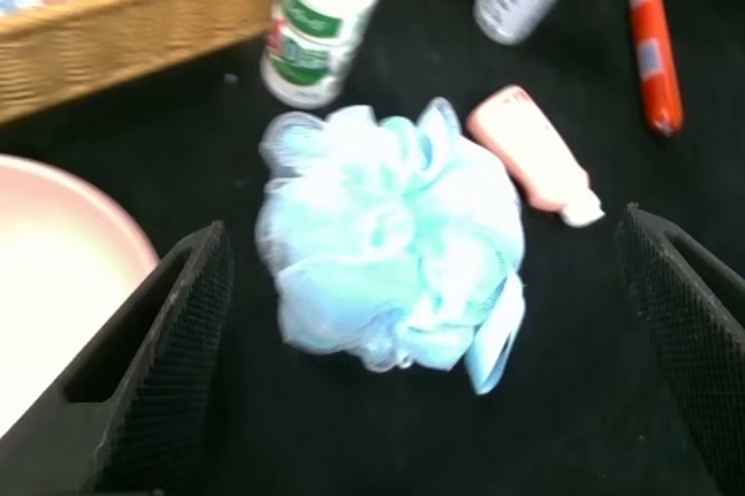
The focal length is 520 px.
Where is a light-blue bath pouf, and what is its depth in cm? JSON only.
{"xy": [391, 236], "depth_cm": 23.0}
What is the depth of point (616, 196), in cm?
41.9
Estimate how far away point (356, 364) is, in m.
0.296
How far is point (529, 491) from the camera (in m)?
0.304
